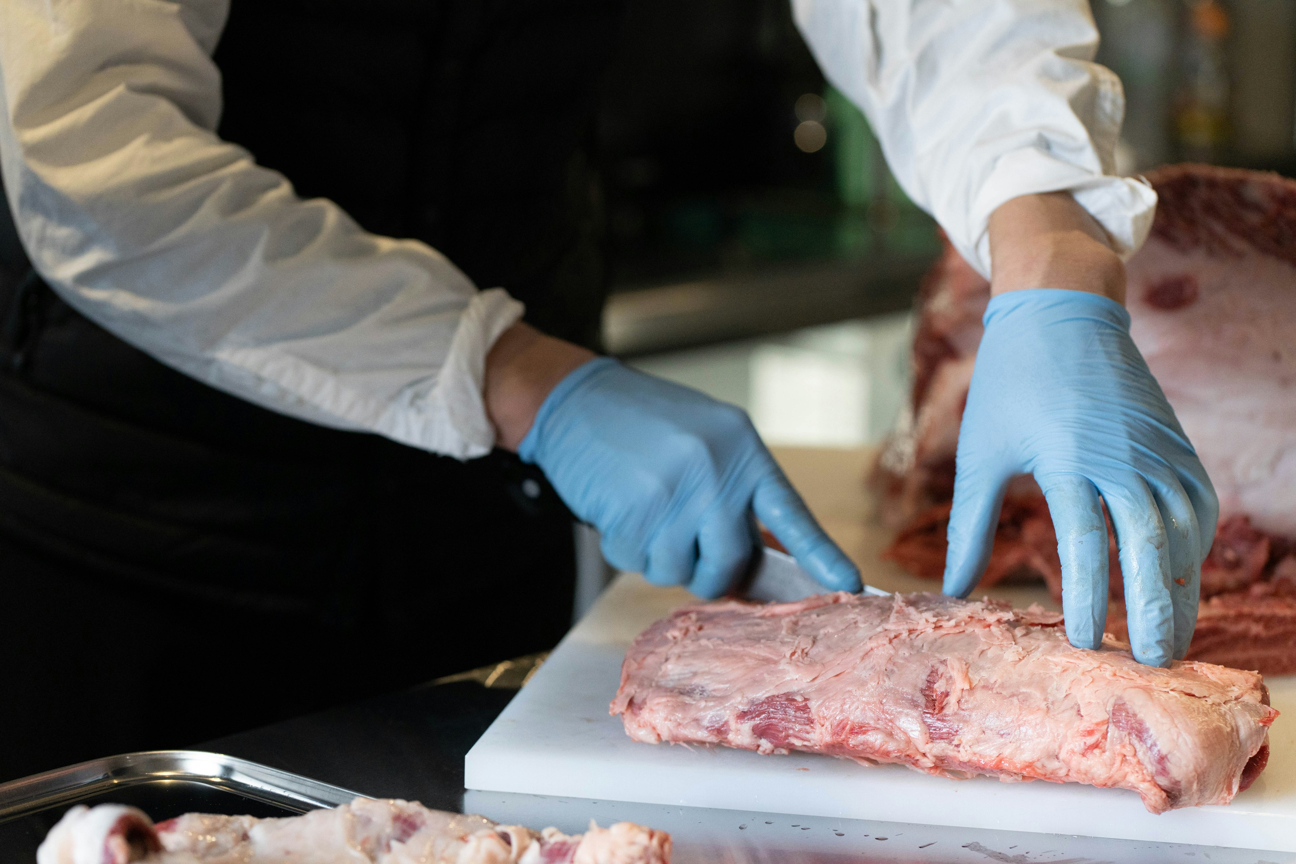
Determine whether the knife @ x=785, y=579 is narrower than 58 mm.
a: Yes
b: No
a
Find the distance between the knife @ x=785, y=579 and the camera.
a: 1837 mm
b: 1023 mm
b
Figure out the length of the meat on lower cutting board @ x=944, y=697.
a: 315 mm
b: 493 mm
a
